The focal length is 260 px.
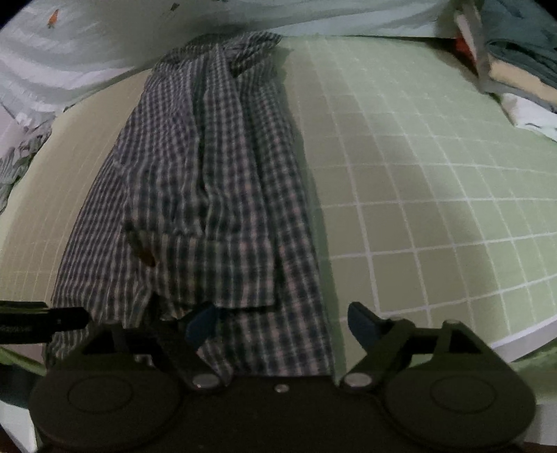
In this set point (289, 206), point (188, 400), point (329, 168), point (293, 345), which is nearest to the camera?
point (188, 400)

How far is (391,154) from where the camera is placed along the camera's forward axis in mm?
232

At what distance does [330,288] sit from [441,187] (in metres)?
0.15

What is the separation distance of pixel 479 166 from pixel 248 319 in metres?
0.28

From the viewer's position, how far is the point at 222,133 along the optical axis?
0.23 meters

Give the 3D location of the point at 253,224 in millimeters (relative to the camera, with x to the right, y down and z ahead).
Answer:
(-20, -11, 177)

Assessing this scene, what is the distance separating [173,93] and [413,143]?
12.11 inches

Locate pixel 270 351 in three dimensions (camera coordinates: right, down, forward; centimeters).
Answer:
(-0.8, 6.8, 15.0)

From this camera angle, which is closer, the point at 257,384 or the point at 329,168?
the point at 257,384

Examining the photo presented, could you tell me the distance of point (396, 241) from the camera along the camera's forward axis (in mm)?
187

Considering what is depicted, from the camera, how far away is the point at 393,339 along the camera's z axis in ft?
0.24

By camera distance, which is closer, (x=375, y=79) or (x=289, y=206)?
(x=289, y=206)

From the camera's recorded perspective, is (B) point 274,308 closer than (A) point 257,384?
No

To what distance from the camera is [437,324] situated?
0.496ft

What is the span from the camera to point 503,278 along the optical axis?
155 millimetres

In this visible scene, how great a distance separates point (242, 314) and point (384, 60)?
1.548 ft

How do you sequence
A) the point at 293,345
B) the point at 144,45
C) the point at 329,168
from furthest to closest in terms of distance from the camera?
the point at 144,45 → the point at 329,168 → the point at 293,345

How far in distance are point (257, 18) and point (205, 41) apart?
12.7cm

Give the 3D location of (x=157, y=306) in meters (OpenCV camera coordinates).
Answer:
(-0.092, 0.048, 0.169)

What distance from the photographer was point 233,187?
0.651ft

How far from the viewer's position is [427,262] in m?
0.17

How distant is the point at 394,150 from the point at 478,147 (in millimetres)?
122

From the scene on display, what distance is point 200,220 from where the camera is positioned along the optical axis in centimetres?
16.8
